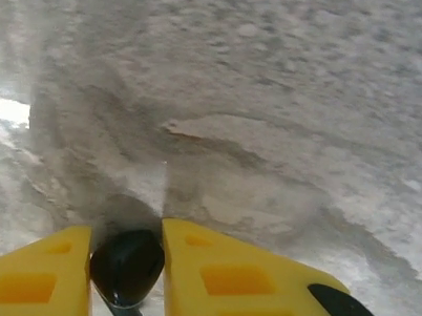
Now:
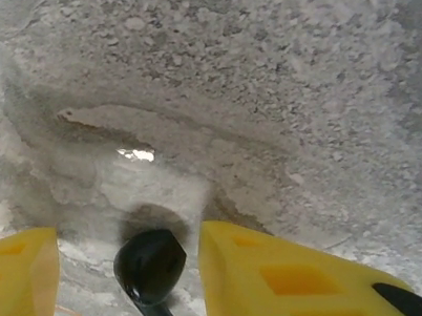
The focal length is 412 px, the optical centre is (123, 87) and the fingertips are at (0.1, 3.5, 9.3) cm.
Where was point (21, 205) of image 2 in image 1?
[117, 220]
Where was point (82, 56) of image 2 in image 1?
[190, 65]
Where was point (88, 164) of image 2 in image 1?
[190, 176]
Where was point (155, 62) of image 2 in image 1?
[268, 69]
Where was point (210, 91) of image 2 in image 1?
[323, 97]
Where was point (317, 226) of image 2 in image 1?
out of view
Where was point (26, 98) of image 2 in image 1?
[129, 111]
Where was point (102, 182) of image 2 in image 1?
[203, 194]
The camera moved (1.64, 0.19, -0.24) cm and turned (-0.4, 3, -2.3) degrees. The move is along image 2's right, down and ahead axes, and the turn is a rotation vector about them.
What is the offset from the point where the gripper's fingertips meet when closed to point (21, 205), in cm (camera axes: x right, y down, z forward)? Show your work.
Match in image 1: (117, 220)
Lens distortion: small
Corrected for the turn = (117, 220) rotated by (0.4, -3, 2.3) degrees = (90, 216)
Parallax in x = 90 - 21 = 69 px
Pixels from centre = 90 - 123 = -33 px
Depth = (focal length * move right - pixels from centre * move ahead) / parallax = (412 * 1.64 - (-33) * (-0.24)) / 69 = (675.68 - 7.92) / 69 = 667.76 / 69 = 9.7 cm
Right of the camera = (x - centre x) * depth / focal length = (21 - 123) * 9.7 / 412 = -2.4 cm
Down from the camera = (y - centre y) * depth / focal length = (205 - 87) * 9.7 / 412 = 2.8 cm
From the fingertips = (right, down, depth) - fingertips = (-2.4, 2.8, 9.7) - (0.1, 3.5, 9.3) = (-2.5, -0.7, 0.4) cm
Between the fingers? maybe
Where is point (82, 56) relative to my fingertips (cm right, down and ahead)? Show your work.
Match in image 1: (190, 65)
Lens distortion: small
Corrected for the turn = (190, 65) rotated by (0.4, -3, 2.3) degrees = (169, 65)
Parallax in x = 169 - 82 = 87 px
Pixels from centre = 169 - 123 = 46 px
Depth = (focal length * move right - pixels from centre * move ahead) / parallax = (412 * 1.64 - 46 * (-0.24)) / 87 = (675.68 - (-11.04)) / 87 = 686.72 / 87 = 7.9 cm
Right of the camera = (x - centre x) * depth / focal length = (82 - 123) * 7.9 / 412 = -0.8 cm
Down from the camera = (y - centre y) * depth / focal length = (56 - 87) * 7.9 / 412 = -0.6 cm
From the fingertips = (right, down, depth) - fingertips = (-0.8, -0.6, 7.9) - (0.1, 3.5, 9.3) = (-0.9, -4.1, -1.4) cm
Between the fingers? no
